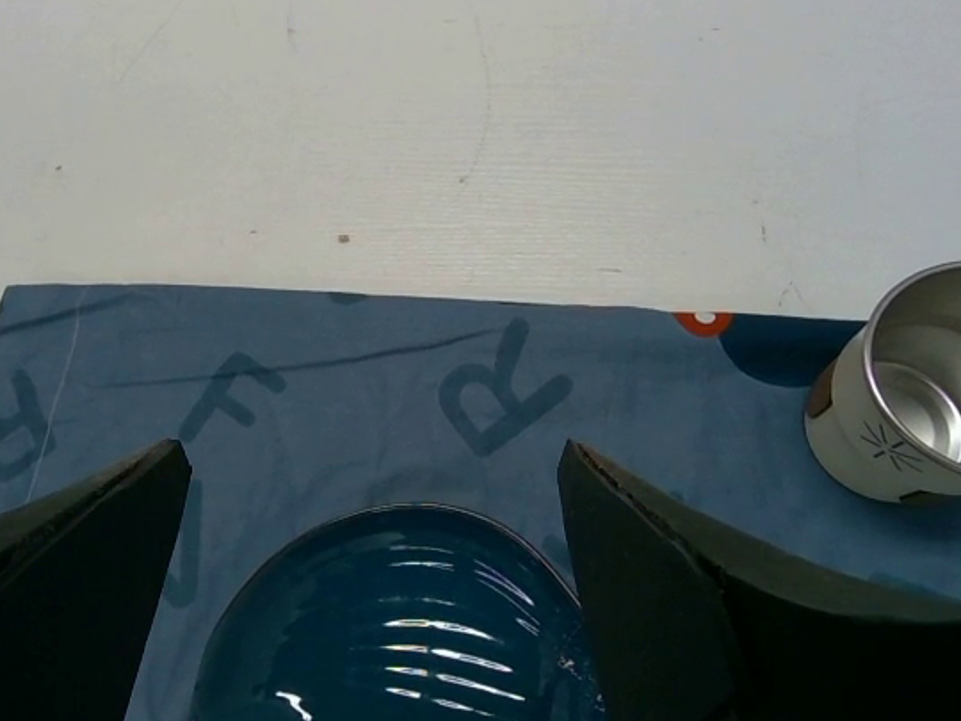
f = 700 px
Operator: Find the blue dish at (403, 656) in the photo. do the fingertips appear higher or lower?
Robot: higher
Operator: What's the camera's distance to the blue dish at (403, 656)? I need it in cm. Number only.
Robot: 29
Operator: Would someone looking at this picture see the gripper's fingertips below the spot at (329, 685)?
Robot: no
